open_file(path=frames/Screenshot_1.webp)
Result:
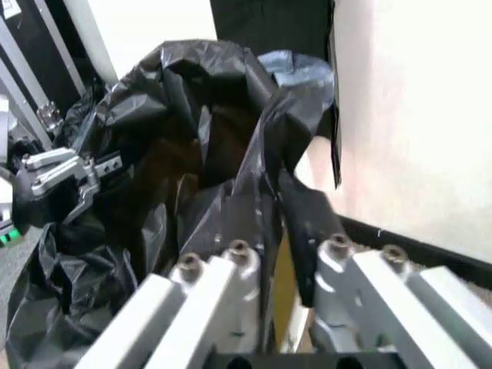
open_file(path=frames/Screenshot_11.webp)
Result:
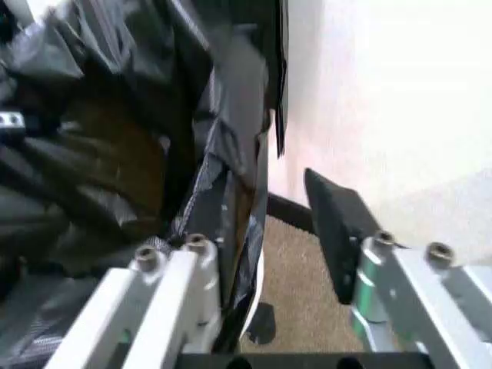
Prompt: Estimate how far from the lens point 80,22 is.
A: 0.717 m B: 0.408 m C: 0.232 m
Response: C

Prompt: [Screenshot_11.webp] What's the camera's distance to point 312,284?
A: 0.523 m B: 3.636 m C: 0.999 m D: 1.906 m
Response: A

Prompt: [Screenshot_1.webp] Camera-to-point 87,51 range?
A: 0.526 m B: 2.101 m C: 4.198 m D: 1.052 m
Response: D

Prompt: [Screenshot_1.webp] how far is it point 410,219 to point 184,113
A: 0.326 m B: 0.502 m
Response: B

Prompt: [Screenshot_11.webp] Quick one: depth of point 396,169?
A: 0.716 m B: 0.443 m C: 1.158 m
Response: B

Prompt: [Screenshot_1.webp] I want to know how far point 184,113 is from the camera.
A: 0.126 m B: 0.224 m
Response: B

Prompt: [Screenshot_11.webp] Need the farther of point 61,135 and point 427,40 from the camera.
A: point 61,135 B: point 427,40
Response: B

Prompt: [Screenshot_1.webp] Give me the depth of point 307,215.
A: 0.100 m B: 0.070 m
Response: A

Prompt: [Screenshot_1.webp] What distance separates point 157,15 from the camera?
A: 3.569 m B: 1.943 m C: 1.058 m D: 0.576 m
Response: D

